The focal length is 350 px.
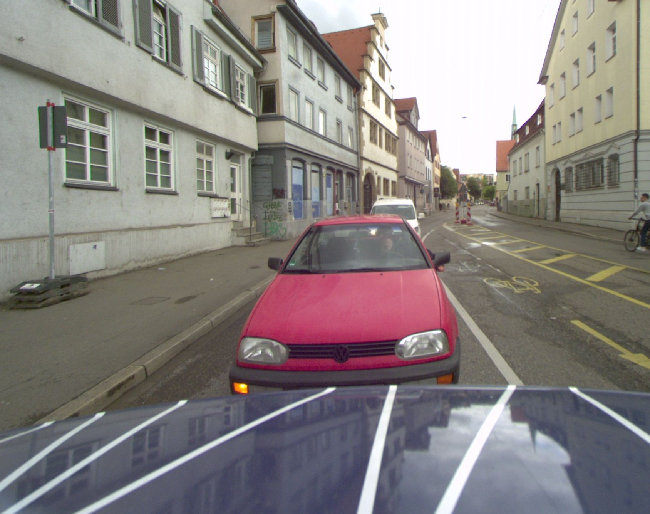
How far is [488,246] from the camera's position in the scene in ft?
40.3

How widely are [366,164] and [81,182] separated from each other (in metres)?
19.0

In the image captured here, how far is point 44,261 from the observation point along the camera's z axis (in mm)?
6161

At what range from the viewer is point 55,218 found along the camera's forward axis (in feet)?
22.5

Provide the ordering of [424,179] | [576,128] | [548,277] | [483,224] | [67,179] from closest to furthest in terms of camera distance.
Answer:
[548,277] → [67,179] → [576,128] → [483,224] → [424,179]

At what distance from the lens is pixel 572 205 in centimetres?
1945

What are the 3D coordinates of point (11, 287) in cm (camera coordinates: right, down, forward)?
(-448, 37, 631)

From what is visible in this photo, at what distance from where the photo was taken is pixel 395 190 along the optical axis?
108 ft

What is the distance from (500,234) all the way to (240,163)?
1282 cm

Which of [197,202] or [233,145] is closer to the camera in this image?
[197,202]

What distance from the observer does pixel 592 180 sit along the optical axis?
672 inches

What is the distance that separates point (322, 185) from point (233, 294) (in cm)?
1196

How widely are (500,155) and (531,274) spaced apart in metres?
57.4

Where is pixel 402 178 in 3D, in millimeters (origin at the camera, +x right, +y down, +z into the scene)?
(8427, -8332, 35863)

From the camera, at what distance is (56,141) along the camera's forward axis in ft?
19.3

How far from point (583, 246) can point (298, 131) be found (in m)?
12.5

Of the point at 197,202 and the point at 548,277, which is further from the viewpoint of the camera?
the point at 197,202

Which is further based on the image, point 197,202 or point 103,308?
point 197,202

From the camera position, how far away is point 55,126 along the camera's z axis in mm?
5838

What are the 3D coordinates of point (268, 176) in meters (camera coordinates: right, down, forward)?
(-2.15, -3.32, 14.81)

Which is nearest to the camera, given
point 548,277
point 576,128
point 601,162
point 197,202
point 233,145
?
point 548,277

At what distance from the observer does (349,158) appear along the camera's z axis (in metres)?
21.6

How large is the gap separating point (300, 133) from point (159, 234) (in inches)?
329
